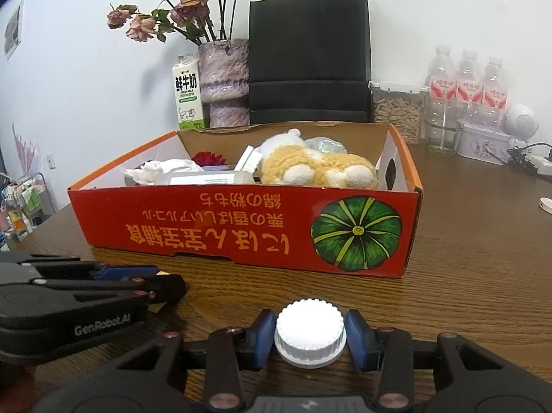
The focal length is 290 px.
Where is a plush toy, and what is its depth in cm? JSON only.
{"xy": [289, 163], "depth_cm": 22.4}
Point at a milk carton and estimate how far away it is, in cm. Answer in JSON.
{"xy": [186, 72], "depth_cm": 57.2}
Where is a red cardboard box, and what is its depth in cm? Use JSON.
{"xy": [349, 231], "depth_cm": 18.8}
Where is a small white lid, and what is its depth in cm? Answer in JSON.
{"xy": [547, 203], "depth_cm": 30.6}
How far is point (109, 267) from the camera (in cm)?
15.9
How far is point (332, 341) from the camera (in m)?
0.13
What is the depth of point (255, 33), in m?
0.48
